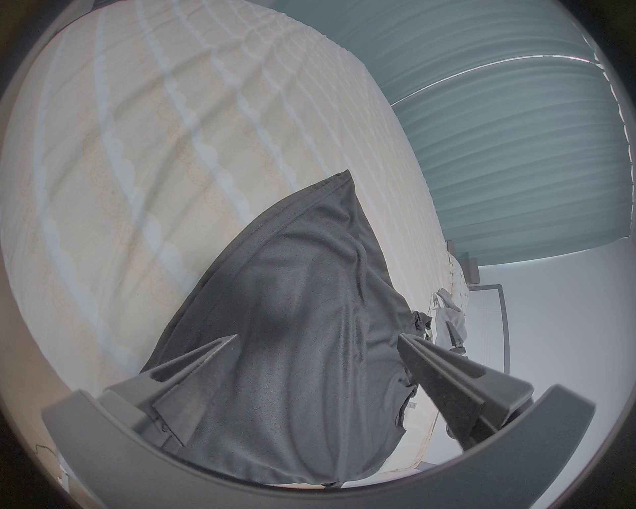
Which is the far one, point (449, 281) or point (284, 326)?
point (449, 281)
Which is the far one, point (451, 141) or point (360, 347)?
point (451, 141)
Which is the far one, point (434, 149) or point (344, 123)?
point (434, 149)
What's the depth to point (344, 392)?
20.1 cm
